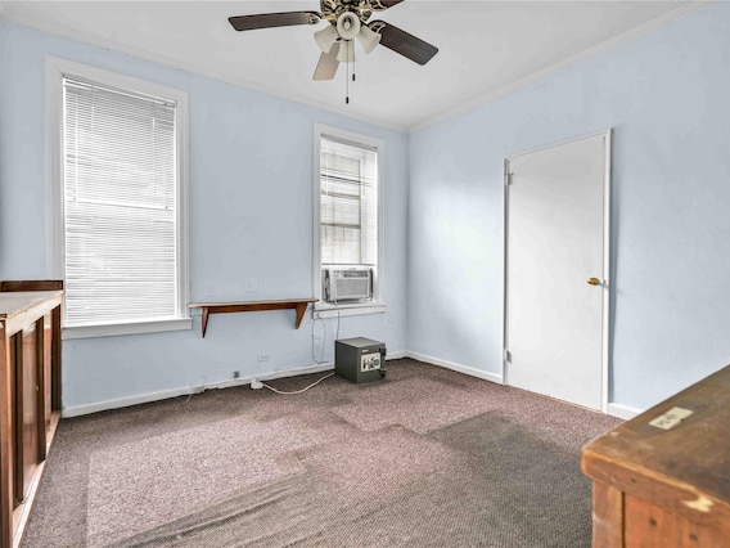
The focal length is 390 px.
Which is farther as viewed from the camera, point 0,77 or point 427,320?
point 427,320

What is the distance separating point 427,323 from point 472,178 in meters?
1.61

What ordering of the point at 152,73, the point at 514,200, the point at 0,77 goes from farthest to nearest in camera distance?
the point at 514,200 → the point at 152,73 → the point at 0,77

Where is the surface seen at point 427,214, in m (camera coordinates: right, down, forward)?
(0.68, -0.66, 4.37)

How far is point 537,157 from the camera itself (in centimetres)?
333

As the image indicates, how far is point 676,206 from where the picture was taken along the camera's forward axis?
2.58m

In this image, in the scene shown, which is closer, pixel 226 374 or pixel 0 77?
pixel 0 77

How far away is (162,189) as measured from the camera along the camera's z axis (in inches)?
121

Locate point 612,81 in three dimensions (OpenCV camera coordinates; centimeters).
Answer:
(176, -137, 289)

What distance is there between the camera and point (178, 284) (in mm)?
3111

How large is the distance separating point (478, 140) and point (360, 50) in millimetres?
1478

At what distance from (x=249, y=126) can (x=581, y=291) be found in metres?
3.04

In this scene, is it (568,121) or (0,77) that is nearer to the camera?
(0,77)

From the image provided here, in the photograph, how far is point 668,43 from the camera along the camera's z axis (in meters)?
2.62

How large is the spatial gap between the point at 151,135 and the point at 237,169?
691mm

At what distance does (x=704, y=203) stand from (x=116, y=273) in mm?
3946

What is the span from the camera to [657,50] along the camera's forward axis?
267cm

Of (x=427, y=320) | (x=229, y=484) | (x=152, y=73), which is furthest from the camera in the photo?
(x=427, y=320)

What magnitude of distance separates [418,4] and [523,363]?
2834 mm

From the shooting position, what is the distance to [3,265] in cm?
243

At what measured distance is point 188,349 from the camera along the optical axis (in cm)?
315

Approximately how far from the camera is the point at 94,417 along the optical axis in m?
2.66

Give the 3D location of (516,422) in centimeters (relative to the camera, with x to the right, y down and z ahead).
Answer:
(103, 102, 275)
